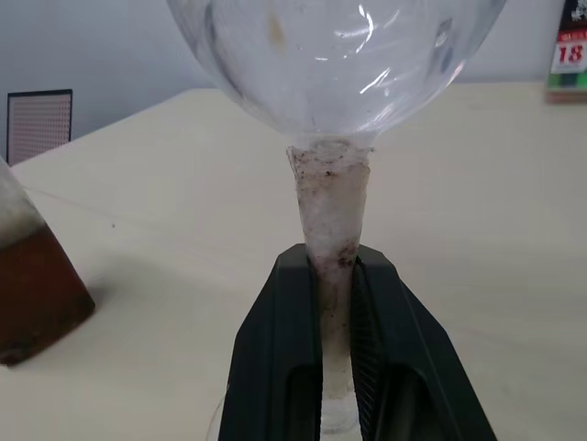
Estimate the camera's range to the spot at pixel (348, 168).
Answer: Roughly 7.1 centimeters
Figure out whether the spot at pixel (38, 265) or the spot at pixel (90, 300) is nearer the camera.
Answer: The spot at pixel (38, 265)
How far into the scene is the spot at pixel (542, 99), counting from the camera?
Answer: Roughly 36.1 centimeters
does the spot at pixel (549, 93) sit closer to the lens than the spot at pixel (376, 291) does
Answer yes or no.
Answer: No
